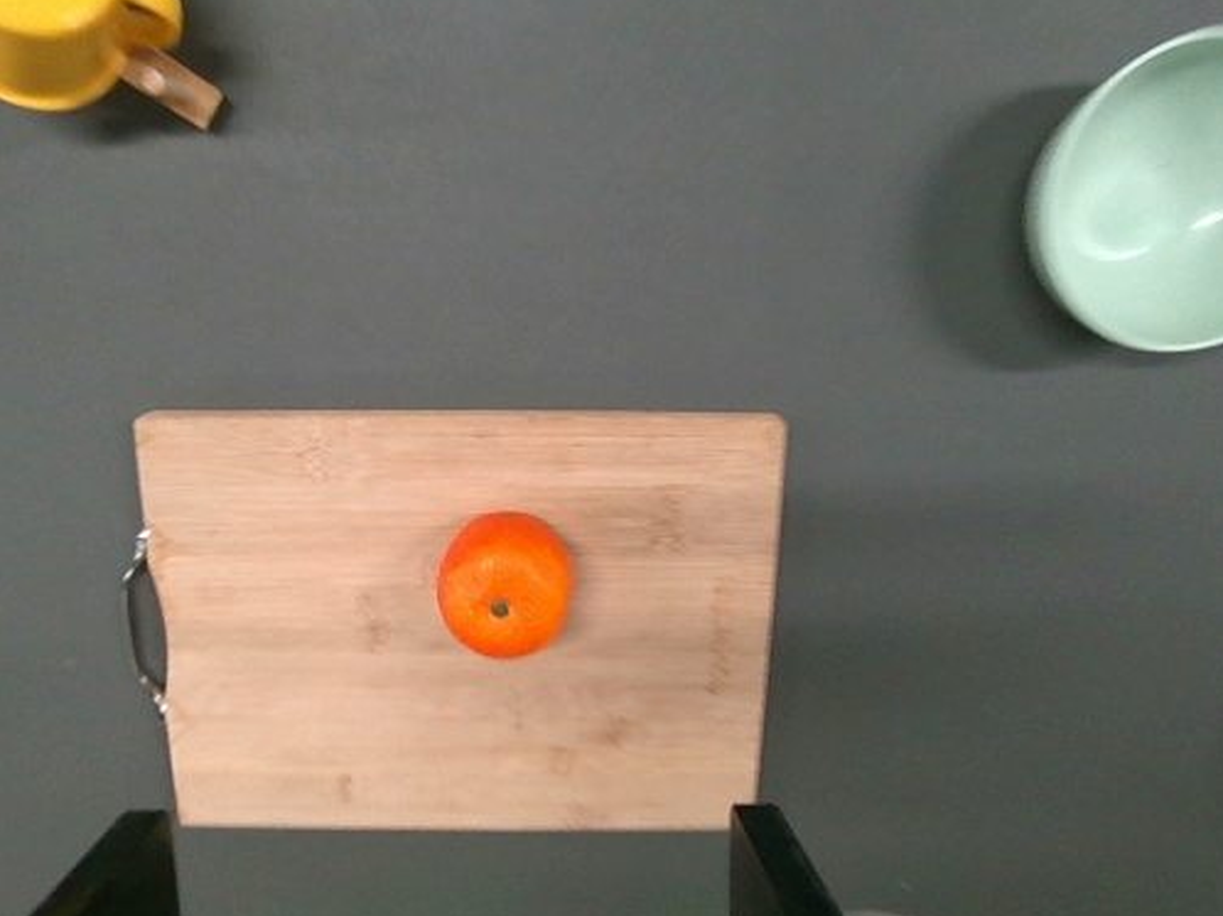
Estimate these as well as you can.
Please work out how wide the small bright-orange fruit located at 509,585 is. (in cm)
Width-wise, the small bright-orange fruit located at 509,585 comes in at 6.6cm.
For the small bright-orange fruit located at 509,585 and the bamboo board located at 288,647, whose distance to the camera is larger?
Seen from the camera, of the small bright-orange fruit located at 509,585 and the bamboo board located at 288,647 the further one is the bamboo board.
